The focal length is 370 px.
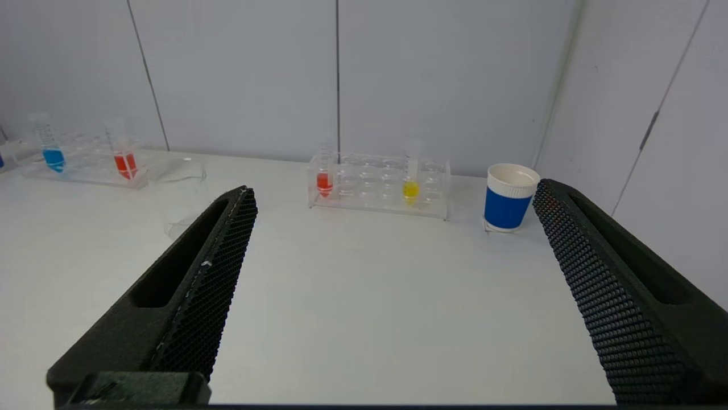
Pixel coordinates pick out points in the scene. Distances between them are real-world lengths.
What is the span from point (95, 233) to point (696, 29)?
79.0 centimetres

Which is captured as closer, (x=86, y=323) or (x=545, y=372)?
(x=545, y=372)

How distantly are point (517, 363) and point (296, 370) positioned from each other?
0.756ft

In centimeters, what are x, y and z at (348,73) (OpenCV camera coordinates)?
(-3.4, -25.9, 70.0)

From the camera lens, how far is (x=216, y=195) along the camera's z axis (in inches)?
25.81

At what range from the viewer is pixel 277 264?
1.671ft

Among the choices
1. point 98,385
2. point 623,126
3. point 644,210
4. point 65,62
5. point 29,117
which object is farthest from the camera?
point 65,62

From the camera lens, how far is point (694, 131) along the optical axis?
0.351 metres

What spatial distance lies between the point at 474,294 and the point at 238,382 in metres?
0.293

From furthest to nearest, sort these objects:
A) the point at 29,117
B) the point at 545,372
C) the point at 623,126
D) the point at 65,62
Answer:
the point at 65,62
the point at 29,117
the point at 623,126
the point at 545,372

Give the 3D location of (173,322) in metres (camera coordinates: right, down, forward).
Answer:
(-0.039, 0.023, 0.074)

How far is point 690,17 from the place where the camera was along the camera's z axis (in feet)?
1.213

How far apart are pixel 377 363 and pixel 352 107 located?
50.6 centimetres

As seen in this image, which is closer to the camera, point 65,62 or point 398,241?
point 398,241

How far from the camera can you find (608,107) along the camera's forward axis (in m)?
0.506

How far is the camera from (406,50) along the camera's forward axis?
26.22 inches

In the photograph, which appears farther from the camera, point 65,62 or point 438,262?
point 65,62

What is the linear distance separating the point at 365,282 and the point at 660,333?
423 mm

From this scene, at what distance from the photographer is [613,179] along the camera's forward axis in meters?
0.479

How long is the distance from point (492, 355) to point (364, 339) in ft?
0.454

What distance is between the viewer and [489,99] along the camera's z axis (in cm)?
69.3

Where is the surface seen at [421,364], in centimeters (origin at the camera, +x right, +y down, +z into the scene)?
(5.7, 16.0, 38.3)

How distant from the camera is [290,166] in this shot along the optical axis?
2.525 ft
